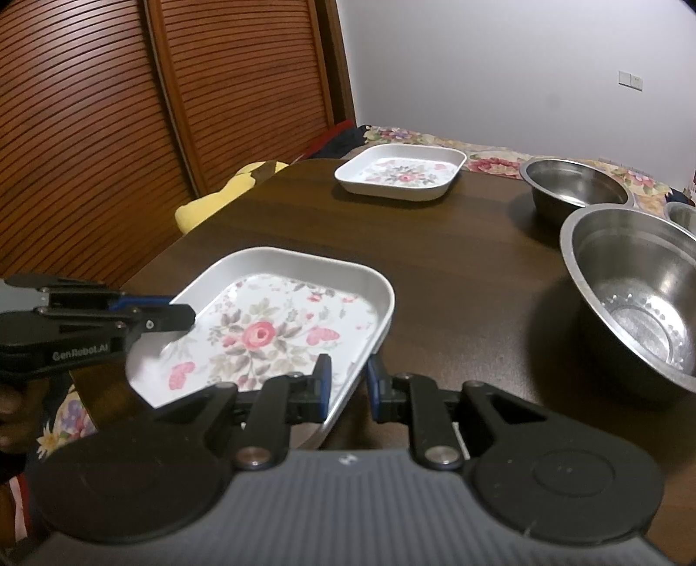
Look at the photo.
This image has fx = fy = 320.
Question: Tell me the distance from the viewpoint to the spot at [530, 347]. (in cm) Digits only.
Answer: 17.9

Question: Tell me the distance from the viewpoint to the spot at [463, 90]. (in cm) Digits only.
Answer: 168.5

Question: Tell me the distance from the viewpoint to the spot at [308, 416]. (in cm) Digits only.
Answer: 9.2

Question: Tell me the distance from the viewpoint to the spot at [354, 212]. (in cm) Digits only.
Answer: 34.3

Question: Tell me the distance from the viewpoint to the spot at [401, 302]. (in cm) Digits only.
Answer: 22.8

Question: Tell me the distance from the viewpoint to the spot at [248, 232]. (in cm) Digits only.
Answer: 35.0

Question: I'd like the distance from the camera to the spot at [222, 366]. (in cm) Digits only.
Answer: 16.6

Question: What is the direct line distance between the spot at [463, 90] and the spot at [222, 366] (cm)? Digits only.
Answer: 215.1

